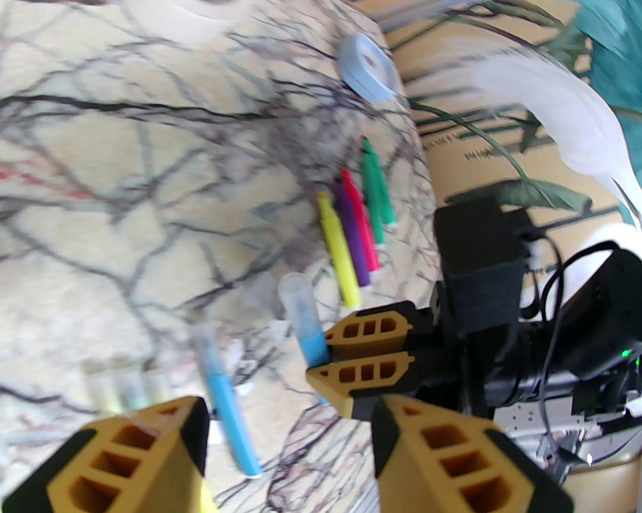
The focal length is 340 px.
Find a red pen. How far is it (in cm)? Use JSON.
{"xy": [364, 227], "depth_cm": 34.9}
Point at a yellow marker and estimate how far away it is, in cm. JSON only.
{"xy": [335, 239], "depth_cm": 31.5}
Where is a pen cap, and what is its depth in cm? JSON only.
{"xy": [295, 289], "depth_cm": 16.5}
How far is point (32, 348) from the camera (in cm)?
12.3
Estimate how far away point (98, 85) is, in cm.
16.1
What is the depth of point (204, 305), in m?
0.211
